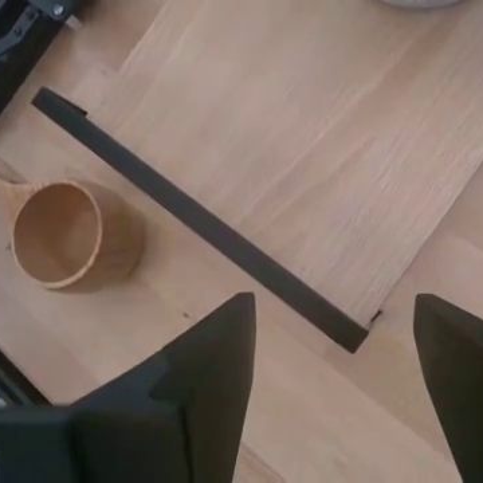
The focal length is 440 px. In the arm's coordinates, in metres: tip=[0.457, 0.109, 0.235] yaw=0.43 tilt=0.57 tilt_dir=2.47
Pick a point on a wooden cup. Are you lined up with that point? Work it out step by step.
Wooden cup: at (57, 235)
Spot straight below the gripper: (381, 311)
Offset right in the picture ≈ -0.293 m
Offset up in the picture ≈ 0.061 m
Picture right, in the arm's axes = (cos(yaw), sin(yaw)) = (cos(0.43), sin(0.43)) = (0.909, 0.417)
Picture up, in the arm's axes = (-sin(yaw), cos(yaw)) = (-0.417, 0.909)
Move = offset right * picture right + offset up * picture up = -0.293 * (0.909, 0.417) + 0.061 * (-0.417, 0.909) = (-0.292, -0.067) m
New position = tip + move = (0.457, 0.109) + (-0.292, -0.067) = (0.165, 0.042) m
Distance to move = sqrt((-0.292)^2 + (-0.067)^2) = 0.300 m
Lined up (within 0.02 m)? 0.300 >= 0.02, so no
